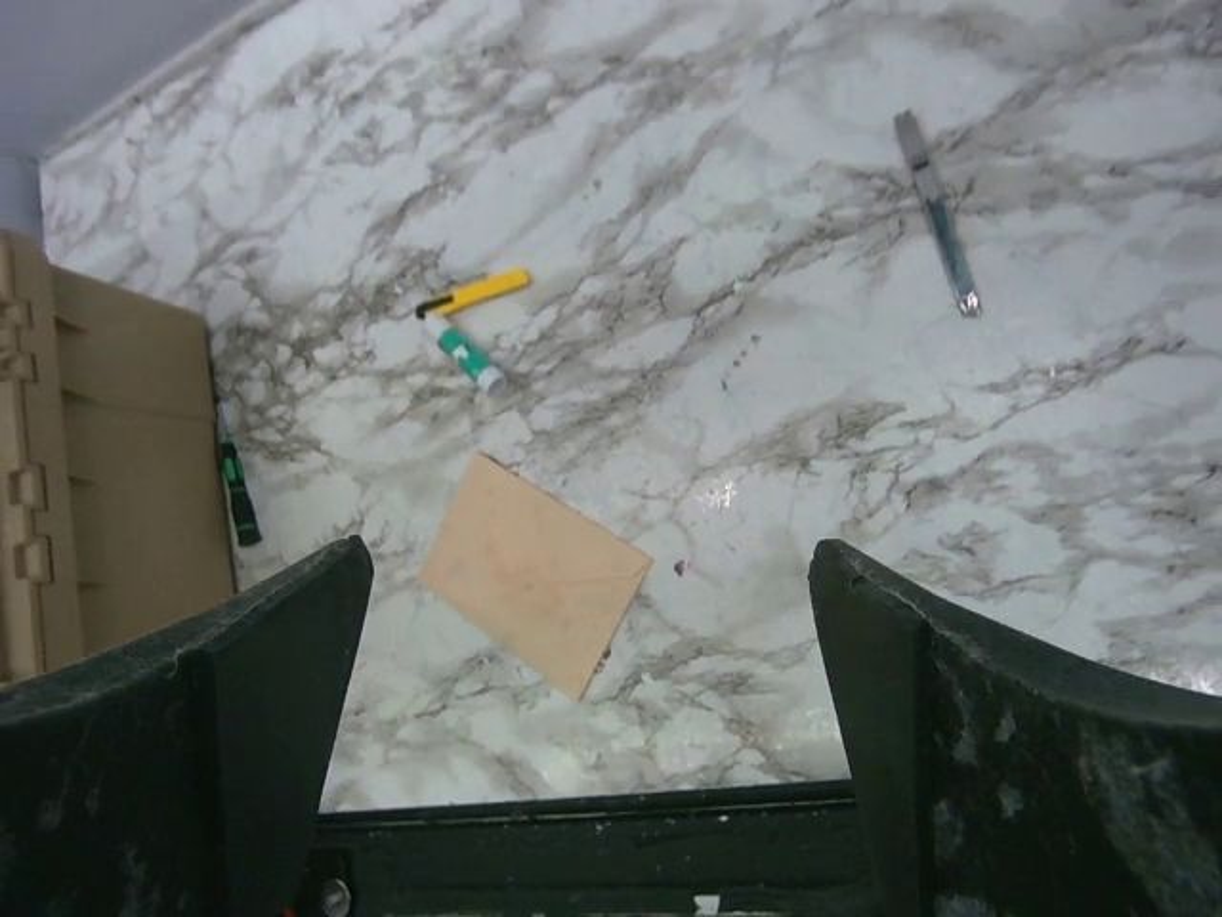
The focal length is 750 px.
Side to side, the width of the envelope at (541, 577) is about 10.9 cm.
